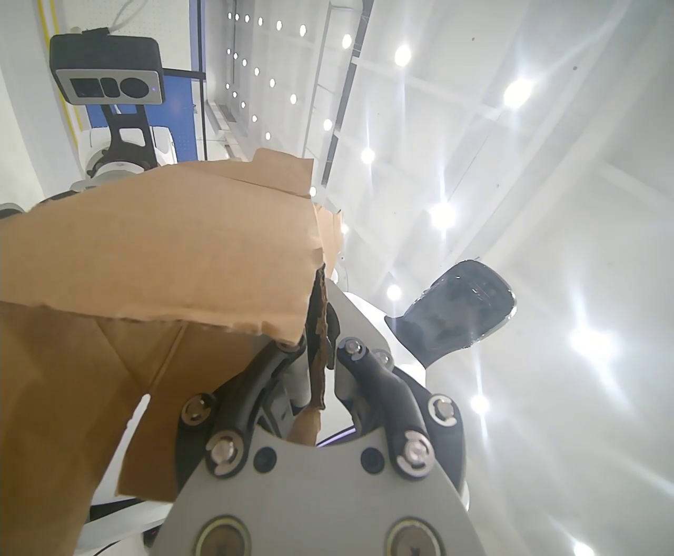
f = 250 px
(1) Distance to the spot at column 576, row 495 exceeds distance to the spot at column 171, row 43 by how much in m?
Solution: 0.72
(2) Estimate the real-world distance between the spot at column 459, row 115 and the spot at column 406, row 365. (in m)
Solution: 4.31
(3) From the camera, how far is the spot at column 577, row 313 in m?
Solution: 2.63
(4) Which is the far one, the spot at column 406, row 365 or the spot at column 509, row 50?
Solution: spot at column 509, row 50
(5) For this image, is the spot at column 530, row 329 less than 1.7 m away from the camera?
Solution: No.
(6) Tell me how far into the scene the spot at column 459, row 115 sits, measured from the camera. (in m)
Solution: 3.45
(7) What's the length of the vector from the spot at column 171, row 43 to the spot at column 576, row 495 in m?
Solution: 6.43
